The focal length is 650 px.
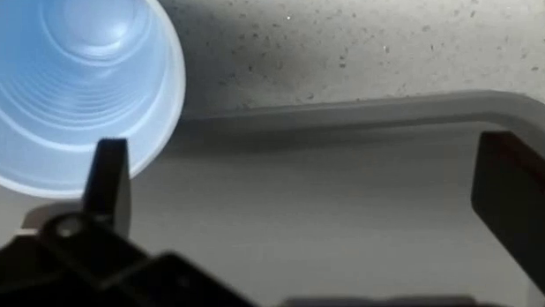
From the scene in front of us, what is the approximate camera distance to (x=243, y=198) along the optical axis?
14.16 inches

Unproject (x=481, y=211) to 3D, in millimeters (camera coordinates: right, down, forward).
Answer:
(50, 14, 170)

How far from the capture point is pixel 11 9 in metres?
0.274

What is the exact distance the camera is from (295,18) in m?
0.326

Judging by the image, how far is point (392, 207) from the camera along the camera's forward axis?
1.219 ft

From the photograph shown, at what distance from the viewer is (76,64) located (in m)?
0.313

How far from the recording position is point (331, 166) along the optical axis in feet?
1.172

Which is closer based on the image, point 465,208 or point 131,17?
point 131,17

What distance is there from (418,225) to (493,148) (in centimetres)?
22.1

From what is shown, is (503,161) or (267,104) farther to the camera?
(267,104)

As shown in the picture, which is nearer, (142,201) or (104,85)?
(104,85)

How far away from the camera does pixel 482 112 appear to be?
0.349 meters

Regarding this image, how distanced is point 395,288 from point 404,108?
111 mm

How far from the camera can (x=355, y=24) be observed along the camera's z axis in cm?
33.1

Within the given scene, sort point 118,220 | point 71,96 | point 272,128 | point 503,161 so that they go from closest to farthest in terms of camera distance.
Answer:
point 118,220, point 503,161, point 71,96, point 272,128

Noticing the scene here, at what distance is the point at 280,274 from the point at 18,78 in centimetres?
18.8

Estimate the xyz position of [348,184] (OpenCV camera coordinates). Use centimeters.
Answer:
(4.0, 1.6, 36.3)

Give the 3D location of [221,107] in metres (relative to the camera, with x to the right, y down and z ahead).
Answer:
(-0.027, -0.024, 0.339)

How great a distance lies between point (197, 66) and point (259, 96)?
37 mm

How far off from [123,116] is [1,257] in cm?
16.9

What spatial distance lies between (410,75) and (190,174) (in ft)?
0.415

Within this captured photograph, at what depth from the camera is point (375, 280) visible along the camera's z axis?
0.389 metres

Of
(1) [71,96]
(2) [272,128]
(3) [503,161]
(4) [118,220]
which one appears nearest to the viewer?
(4) [118,220]
